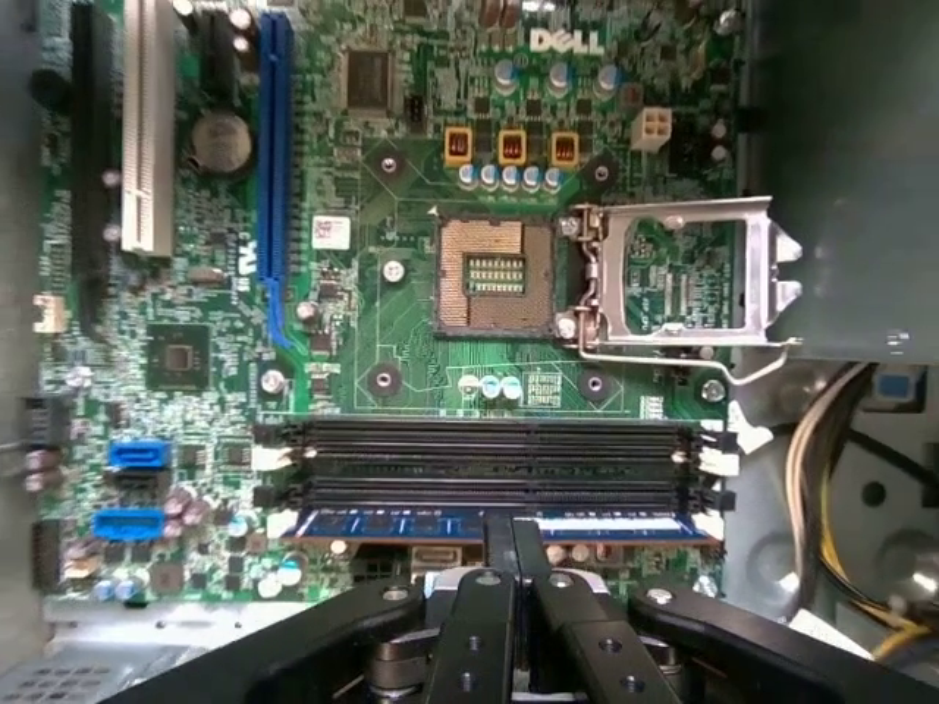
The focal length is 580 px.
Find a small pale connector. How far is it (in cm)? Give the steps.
Position in the image: (653, 123)
Endpoints: (651, 107), (651, 151)
Apparent span = 151 - 107 = 44 px
Actual span ≈ 1.4 cm
Depth = focal length · actual span / apparent span = 580 · 1.4 / 44 = 18.5 cm
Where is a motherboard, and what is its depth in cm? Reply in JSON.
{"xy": [314, 257], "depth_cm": 20.4}
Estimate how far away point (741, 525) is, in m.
0.223
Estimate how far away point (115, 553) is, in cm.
20.2
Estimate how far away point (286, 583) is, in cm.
19.9
